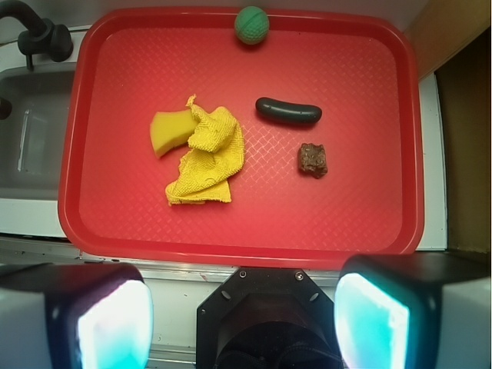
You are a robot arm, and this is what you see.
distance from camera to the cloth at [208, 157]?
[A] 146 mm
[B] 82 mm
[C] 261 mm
[C]

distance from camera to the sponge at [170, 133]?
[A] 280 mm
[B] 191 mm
[A]

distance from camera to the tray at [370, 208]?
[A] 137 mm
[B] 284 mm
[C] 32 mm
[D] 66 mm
[B]

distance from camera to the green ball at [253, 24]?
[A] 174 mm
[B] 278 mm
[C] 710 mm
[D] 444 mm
[B]

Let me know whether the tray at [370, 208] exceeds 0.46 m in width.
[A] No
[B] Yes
[A]

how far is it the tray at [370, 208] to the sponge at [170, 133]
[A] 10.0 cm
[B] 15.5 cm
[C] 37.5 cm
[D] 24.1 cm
[D]

